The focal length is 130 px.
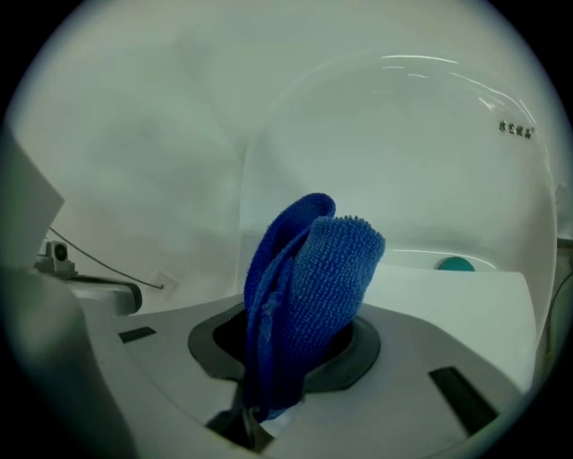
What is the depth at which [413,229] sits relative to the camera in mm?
110

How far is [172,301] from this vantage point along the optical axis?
35.6 centimetres

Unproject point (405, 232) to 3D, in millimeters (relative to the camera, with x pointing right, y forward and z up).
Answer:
(123, 115, -6)

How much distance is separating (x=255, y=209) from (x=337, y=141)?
0.372 feet

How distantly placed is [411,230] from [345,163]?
0.322 feet

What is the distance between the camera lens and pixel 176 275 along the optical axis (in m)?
0.374

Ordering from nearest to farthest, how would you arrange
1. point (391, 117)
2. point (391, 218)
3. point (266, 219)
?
1. point (391, 117)
2. point (391, 218)
3. point (266, 219)

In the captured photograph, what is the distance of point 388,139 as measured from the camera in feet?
0.283

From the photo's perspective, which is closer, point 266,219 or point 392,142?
point 392,142

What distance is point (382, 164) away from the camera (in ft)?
0.325

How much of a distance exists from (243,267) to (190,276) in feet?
1.287

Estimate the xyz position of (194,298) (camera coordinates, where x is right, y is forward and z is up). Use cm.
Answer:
(-35.4, 42.2, -27.5)

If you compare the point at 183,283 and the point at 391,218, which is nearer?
the point at 391,218

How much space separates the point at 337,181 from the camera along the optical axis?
4.86 inches

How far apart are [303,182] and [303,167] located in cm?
1.5

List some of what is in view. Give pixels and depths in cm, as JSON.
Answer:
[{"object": "blue cloth", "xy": [304, 295], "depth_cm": 4.5}]

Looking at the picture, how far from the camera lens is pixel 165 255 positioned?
344mm

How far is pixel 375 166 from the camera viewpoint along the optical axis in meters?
0.103
